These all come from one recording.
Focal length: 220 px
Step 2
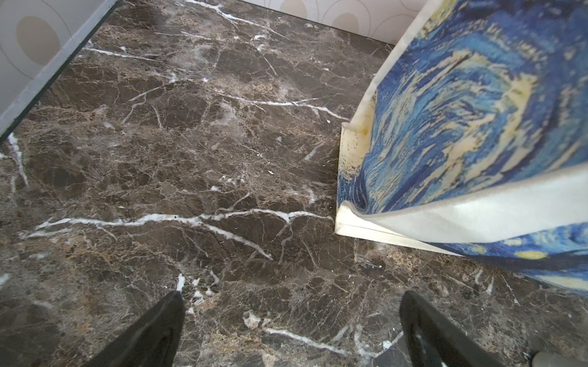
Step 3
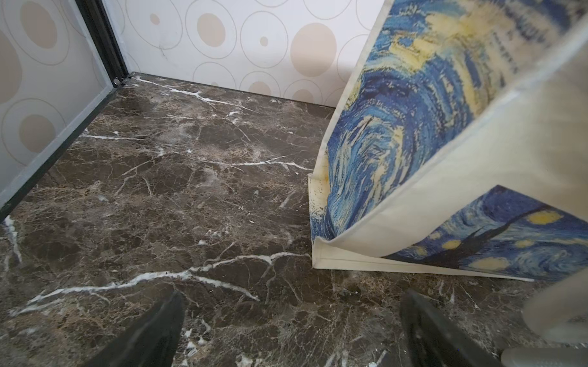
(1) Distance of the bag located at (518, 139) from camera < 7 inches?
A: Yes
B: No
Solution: A: Yes
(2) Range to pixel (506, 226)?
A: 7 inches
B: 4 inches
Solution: A: 7 inches
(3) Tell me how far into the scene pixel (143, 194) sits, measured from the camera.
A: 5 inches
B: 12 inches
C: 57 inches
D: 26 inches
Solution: B: 12 inches
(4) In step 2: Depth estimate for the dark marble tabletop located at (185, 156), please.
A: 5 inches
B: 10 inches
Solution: B: 10 inches
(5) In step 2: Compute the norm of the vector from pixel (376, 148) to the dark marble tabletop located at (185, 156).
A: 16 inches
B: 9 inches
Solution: B: 9 inches
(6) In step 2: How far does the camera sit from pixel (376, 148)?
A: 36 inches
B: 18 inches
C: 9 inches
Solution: C: 9 inches
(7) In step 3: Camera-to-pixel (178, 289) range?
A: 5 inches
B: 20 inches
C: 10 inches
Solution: C: 10 inches
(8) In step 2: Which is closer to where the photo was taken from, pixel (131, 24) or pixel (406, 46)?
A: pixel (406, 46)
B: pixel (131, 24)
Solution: A: pixel (406, 46)
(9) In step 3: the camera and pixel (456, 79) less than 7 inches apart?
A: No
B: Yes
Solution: B: Yes
